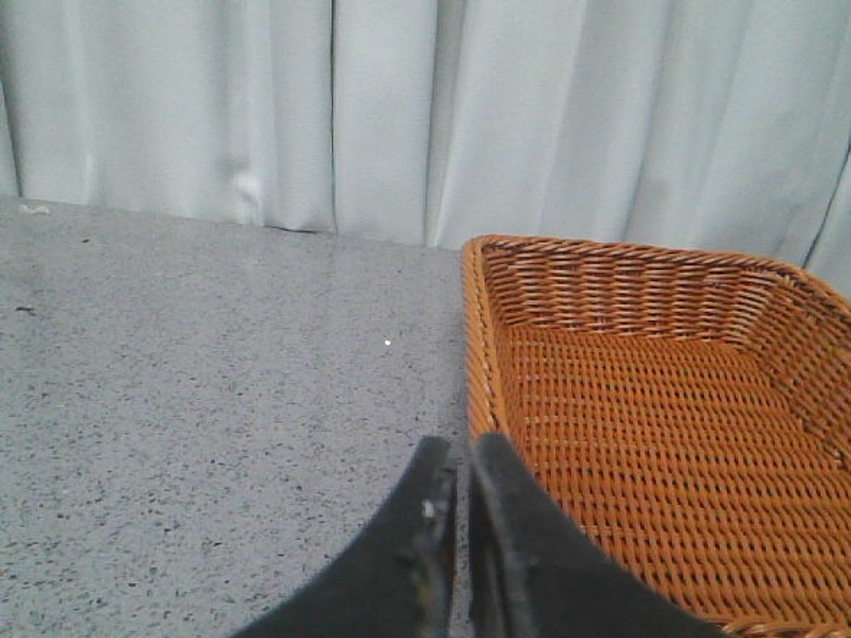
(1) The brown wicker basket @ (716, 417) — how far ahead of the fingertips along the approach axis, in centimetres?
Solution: Approximately 26.8 cm.
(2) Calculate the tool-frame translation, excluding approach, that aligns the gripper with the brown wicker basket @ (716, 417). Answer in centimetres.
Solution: Right 15.1 cm; down 12.8 cm.
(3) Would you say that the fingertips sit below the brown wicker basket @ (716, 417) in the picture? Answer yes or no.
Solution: Yes.
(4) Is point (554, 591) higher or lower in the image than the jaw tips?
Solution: Lower.
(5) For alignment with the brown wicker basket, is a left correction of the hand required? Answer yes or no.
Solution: No
